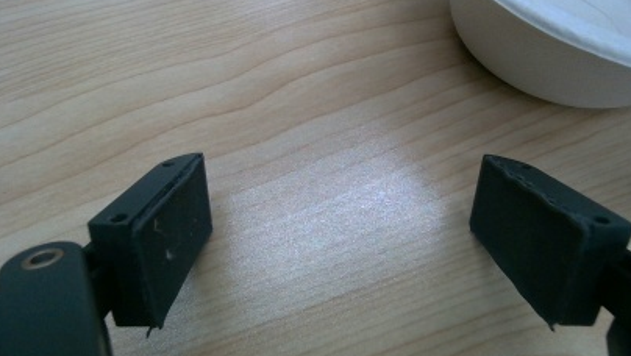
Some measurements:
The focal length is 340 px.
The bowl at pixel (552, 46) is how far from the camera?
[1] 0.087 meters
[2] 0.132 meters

1

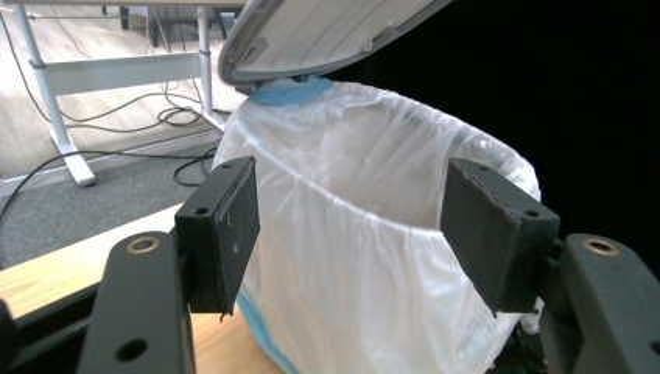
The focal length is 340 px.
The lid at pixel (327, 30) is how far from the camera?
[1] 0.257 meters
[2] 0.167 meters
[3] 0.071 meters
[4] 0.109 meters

1

